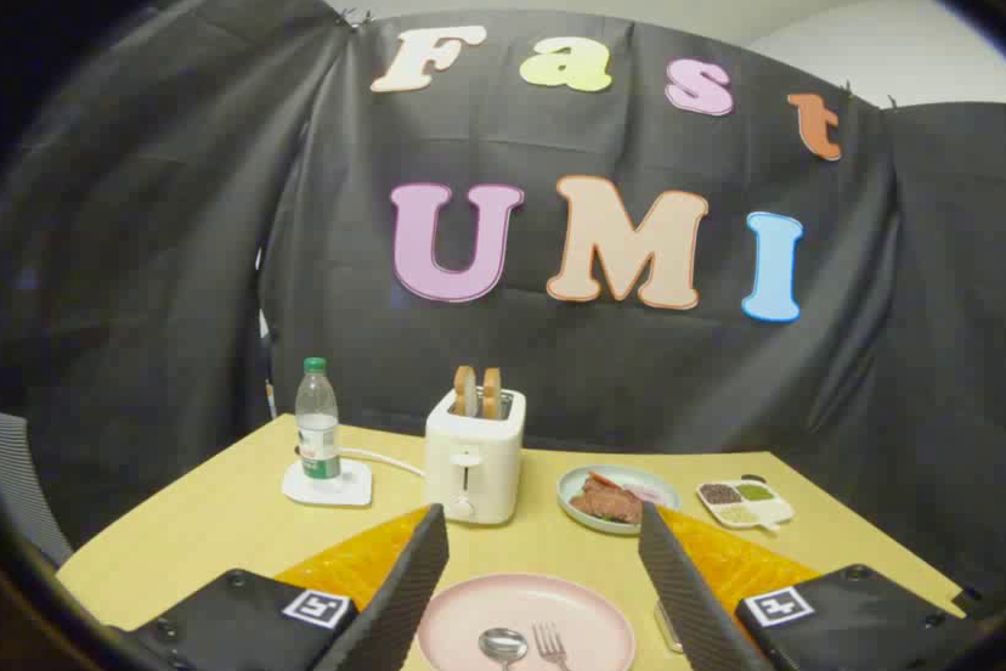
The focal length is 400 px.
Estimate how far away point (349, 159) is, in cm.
76.0
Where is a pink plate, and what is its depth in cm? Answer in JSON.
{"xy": [512, 601], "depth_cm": 34.8}
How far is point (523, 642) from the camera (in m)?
0.29
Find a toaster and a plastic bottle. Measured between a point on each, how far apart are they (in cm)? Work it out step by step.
Toaster: at (468, 443), depth ≈ 47.3 cm
Plastic bottle: at (317, 396), depth ≈ 46.9 cm
Gap in the image plane ≈ 22.2 cm
Depth gap = 47.3 − 46.9 = 0.4 cm
Straight-line distance = √(gap in the image plane² + depth gap²) = √(22.2² + 0.4²) = 22.2 cm
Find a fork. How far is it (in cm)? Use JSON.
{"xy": [549, 643], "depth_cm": 29.0}
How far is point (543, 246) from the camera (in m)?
0.83
